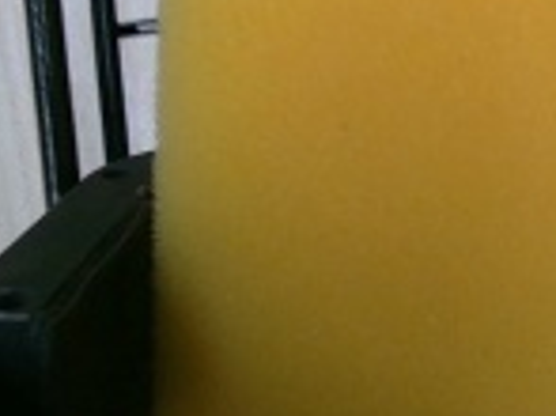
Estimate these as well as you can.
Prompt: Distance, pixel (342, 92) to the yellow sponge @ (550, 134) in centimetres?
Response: It comes to 1.6cm.

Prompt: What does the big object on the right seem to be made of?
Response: It seems to be made of soft foam, like a sponge.

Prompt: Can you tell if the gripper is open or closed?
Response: No, too little of the gripper can be made out to tell whether it is open or closed.

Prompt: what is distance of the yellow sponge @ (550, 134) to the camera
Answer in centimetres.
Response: The yellow sponge @ (550, 134) sits about 6.0cm away.

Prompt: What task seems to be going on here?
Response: Possibly handling a yellow, sponge-like object

